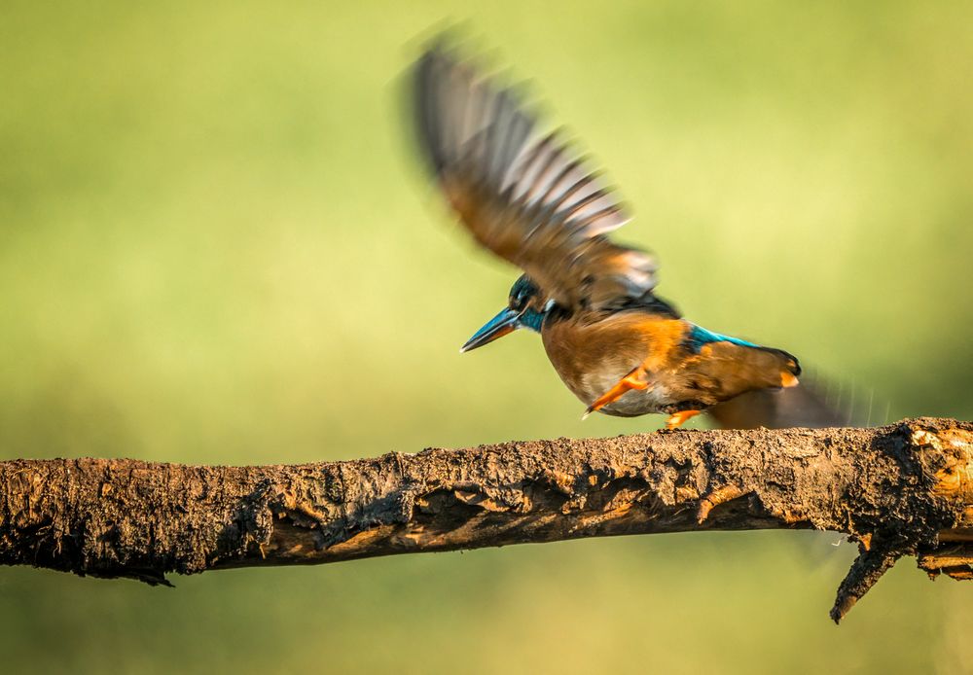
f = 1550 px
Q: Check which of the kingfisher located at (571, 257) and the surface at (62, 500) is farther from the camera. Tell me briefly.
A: The kingfisher located at (571, 257).
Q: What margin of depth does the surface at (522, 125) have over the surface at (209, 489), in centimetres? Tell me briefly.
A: 9.9 cm, approximately.
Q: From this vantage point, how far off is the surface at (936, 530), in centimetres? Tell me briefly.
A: Approximately 57.0 cm.
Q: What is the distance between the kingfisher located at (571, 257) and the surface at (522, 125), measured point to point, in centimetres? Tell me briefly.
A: 6.1 cm
